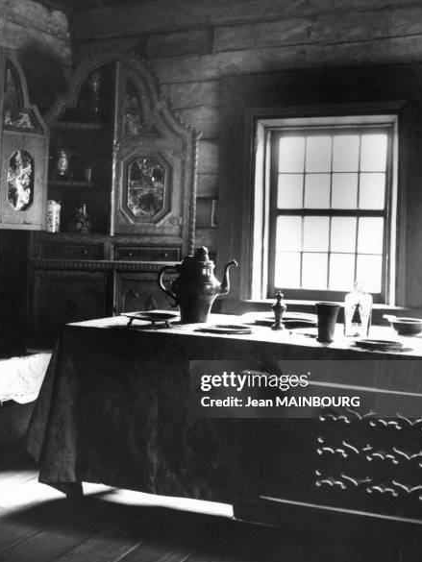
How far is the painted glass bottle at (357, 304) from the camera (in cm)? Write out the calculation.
Edge pixels: (361, 284), (360, 335)
Physical span ≈ 23.3 cm
Span in pixels = √((361 − 360)² + (335 − 284)²) = 51 px
Focal length ≈ 750 px
Depth = focal length × physical span / span in pixels = 750 × 23.3 / 51 = 342.6 cm
